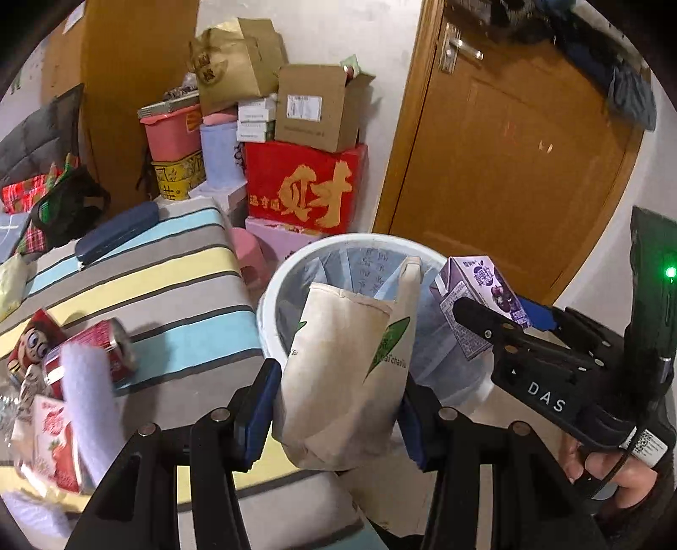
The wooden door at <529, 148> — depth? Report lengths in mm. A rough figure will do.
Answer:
About 558 millimeters
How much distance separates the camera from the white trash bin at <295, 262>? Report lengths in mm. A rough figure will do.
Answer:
About 270 millimeters
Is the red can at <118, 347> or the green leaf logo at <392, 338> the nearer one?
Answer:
The green leaf logo
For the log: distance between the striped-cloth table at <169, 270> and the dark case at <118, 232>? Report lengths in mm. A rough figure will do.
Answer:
About 131 millimeters
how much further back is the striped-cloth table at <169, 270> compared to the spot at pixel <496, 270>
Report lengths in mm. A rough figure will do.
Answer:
About 73 millimeters
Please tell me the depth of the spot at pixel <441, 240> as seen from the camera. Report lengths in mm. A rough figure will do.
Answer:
About 923 millimeters
